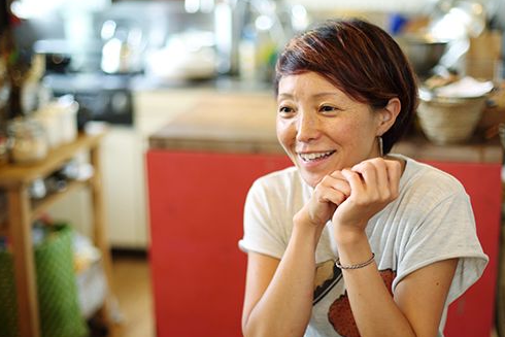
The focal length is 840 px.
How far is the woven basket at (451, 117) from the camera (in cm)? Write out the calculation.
Edge pixels: (416, 114), (482, 114)
Physical span ≈ 18.8 cm
Span in the image = 482 - 416 = 66 px
Depth = focal length * physical span / span in the image = 840 * 18.8 / 66 = 239.3 cm
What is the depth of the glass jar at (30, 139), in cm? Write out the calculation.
Edge pixels: (27, 116), (27, 162)
Physical span ≈ 15.3 cm
Span in the image = 162 - 116 = 46 px
Depth = focal length * physical span / span in the image = 840 * 15.3 / 46 = 279.4 cm
